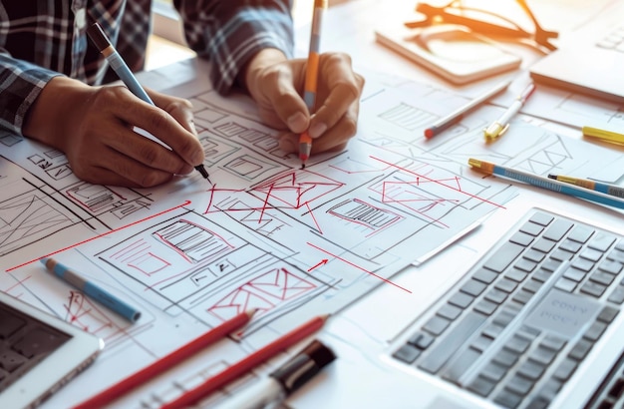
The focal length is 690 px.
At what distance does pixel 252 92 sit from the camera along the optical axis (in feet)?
3.09

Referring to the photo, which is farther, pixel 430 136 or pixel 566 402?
pixel 430 136

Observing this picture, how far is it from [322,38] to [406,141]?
386 millimetres

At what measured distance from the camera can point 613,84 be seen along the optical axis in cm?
97

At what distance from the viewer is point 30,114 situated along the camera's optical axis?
811mm

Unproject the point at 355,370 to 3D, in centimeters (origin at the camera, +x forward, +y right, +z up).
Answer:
(50, 3, -12)

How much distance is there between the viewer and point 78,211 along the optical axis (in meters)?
0.69

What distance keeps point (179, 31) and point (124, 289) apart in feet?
6.51

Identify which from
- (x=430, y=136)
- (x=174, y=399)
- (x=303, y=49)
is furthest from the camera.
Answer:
(x=303, y=49)

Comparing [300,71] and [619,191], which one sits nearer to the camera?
[619,191]

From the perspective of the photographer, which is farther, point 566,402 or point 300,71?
point 300,71

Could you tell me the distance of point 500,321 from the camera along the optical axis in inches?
21.3

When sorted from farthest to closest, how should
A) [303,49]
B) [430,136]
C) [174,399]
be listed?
1. [303,49]
2. [430,136]
3. [174,399]

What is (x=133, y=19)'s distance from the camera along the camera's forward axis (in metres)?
1.19

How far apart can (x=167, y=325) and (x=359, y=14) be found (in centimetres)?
88

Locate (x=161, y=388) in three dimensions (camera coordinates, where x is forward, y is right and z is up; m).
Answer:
(0.47, -0.10, -0.13)

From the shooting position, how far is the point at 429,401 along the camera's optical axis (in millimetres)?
476

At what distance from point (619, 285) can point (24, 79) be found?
0.69 meters

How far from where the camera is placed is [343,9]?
1.29 meters

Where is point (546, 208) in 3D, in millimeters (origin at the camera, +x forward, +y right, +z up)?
(706, 241, -5)

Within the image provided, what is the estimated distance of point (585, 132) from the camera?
86cm

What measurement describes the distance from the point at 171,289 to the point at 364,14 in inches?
33.0

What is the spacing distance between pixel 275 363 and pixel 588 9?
1064 mm
